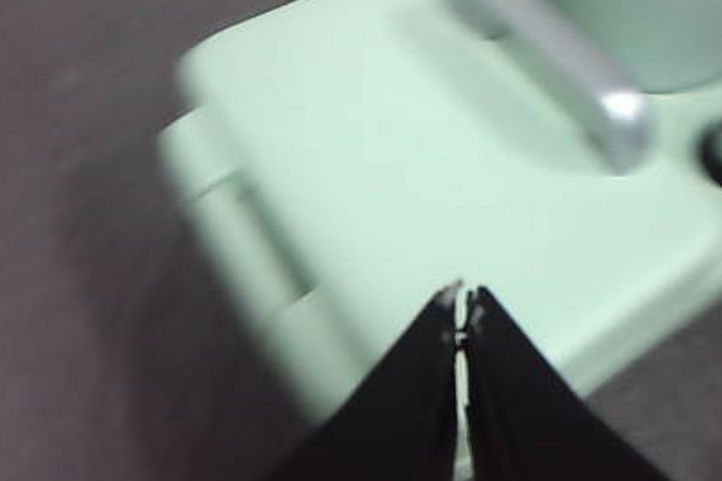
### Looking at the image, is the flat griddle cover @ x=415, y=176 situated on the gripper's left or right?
Pretty sure it's left.

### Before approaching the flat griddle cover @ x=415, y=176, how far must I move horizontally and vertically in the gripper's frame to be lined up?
Move 2.2cm to the left and 8.3cm down.

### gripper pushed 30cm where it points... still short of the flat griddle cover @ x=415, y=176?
No

